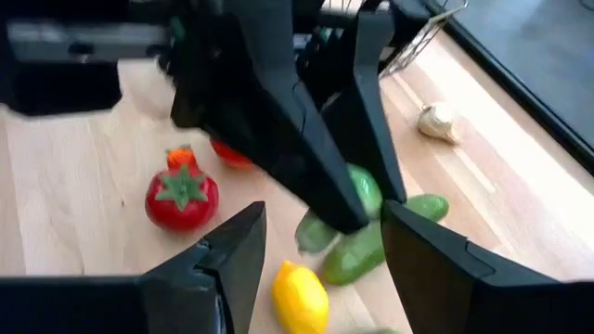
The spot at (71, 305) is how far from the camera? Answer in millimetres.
The spot at (71, 305) sits about 34 millimetres away.
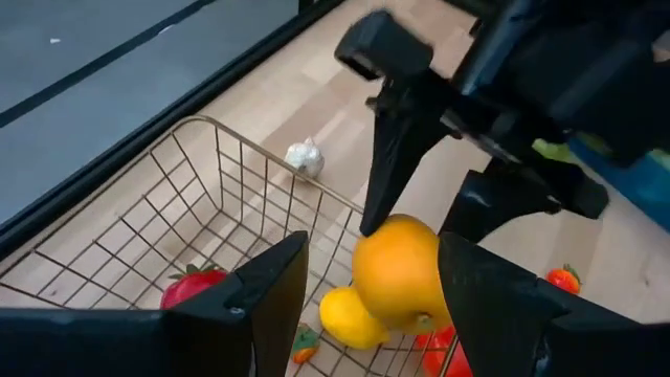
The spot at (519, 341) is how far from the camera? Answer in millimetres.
The spot at (519, 341) sits about 66 millimetres away.
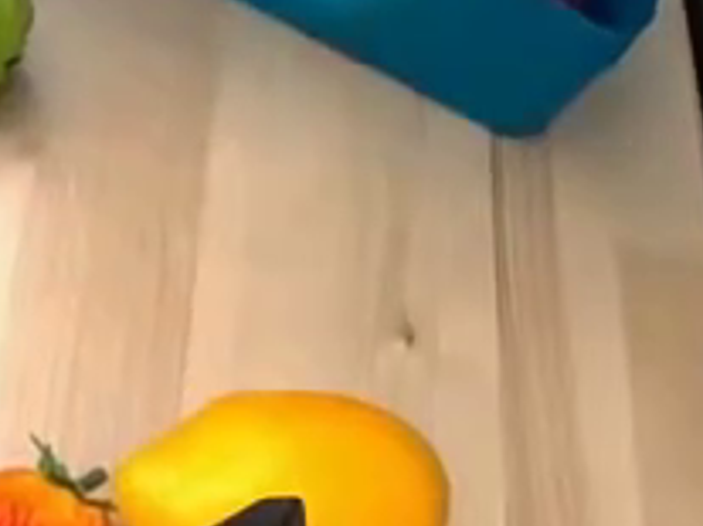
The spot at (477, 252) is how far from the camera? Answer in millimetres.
The spot at (477, 252) sits about 364 millimetres away.
